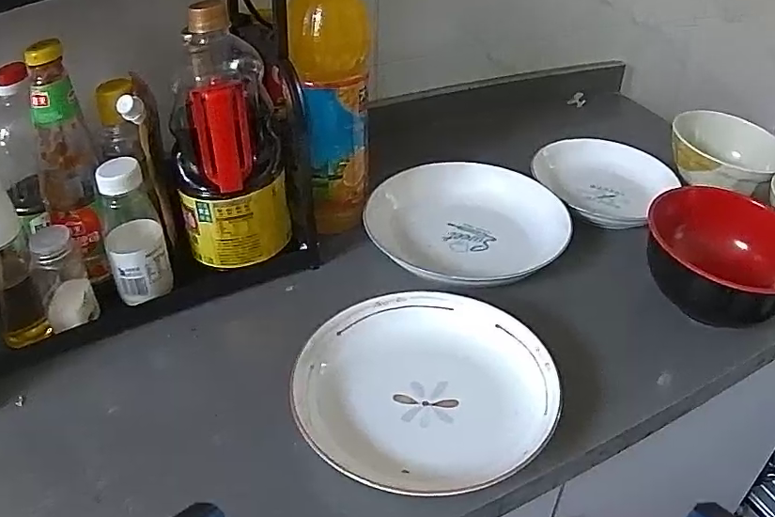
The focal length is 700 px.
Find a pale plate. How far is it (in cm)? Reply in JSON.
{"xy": [415, 391], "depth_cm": 54.4}
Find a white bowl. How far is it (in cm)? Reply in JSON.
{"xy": [712, 163], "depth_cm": 72.3}
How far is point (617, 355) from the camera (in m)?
0.598
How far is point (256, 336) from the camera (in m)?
0.585
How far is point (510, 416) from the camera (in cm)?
52.8
